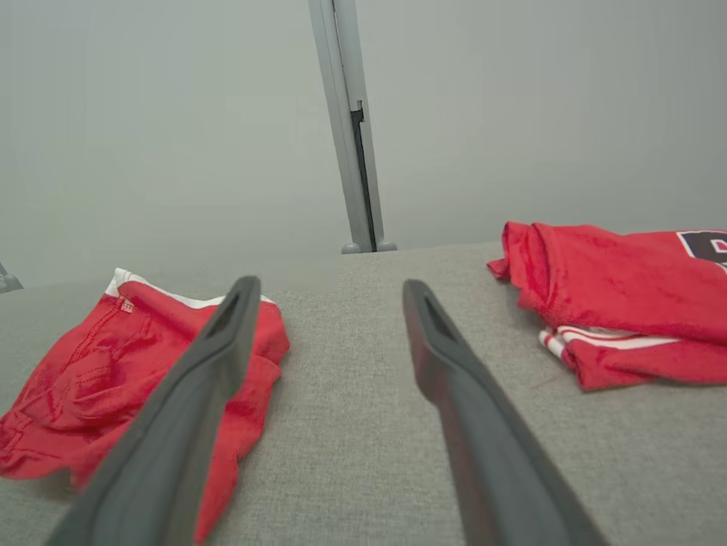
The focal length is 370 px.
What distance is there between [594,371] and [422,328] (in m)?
0.186

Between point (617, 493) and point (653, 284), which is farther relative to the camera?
point (653, 284)

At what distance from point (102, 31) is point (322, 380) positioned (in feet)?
2.391

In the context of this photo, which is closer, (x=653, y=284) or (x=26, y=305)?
(x=653, y=284)

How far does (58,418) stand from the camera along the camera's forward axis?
0.194 metres

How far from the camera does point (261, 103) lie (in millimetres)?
623

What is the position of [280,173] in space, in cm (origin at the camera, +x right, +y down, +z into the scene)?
(-15.7, -18.9, 68.6)

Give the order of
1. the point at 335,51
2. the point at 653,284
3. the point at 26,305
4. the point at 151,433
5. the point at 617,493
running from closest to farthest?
the point at 151,433 < the point at 617,493 < the point at 653,284 < the point at 26,305 < the point at 335,51

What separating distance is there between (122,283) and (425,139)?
51.7 centimetres

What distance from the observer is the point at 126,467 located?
0.176 feet

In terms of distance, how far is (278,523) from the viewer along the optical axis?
7.13 inches

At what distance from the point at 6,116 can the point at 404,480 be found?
39.64 inches

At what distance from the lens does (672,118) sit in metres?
0.567

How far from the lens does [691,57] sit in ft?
1.716

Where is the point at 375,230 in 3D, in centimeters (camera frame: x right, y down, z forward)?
(2.3, -8.4, 73.2)

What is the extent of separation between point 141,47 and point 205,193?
27.0 centimetres

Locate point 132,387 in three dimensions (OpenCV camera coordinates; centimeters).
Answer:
(-13.3, 6.6, 20.2)

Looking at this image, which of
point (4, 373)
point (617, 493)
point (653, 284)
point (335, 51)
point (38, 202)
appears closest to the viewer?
point (617, 493)

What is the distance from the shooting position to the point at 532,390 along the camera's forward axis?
0.757 feet

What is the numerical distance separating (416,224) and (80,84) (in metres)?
0.687

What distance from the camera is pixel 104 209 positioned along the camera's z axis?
77.7 centimetres

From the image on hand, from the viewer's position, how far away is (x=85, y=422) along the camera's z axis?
0.192m

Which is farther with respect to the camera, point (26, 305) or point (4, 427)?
point (26, 305)
